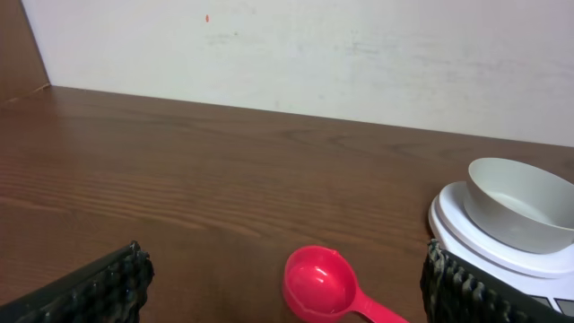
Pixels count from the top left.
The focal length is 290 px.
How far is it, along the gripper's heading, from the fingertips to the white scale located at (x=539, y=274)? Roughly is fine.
about 13 cm
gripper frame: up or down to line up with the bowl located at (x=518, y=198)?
down
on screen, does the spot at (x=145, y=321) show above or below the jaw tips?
below
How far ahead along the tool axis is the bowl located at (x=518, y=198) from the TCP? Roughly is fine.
about 22 cm
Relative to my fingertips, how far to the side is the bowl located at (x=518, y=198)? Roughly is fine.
right: 27 cm
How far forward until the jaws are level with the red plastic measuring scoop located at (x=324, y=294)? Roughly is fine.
about 11 cm
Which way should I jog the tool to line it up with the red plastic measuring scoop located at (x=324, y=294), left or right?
right
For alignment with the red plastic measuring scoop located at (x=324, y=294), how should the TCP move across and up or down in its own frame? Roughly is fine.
right: 3 cm, down: 15 cm
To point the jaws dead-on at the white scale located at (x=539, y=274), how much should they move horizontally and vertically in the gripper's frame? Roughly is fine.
right: 24 cm, down: 14 cm
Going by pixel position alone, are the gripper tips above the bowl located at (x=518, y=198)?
no
